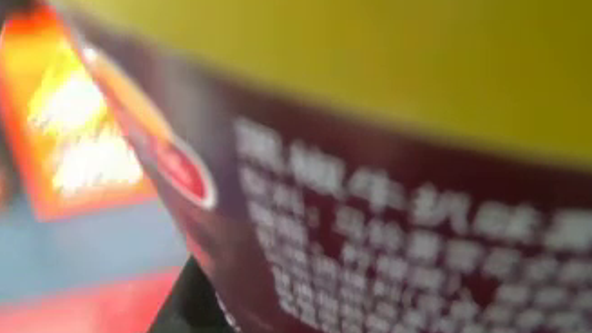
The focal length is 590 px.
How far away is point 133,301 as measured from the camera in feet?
1.09

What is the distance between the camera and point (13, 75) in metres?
0.32

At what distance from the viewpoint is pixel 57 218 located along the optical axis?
36.7 centimetres

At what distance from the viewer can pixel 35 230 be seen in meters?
0.36

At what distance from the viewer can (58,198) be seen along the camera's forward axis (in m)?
0.37

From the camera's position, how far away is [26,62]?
31.7cm

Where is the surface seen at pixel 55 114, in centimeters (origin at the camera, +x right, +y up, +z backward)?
(-12.7, 2.7, -33.6)

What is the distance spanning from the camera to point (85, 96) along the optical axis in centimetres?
33.6

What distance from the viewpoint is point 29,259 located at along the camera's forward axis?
34.3 centimetres

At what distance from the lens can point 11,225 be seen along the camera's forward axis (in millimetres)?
363
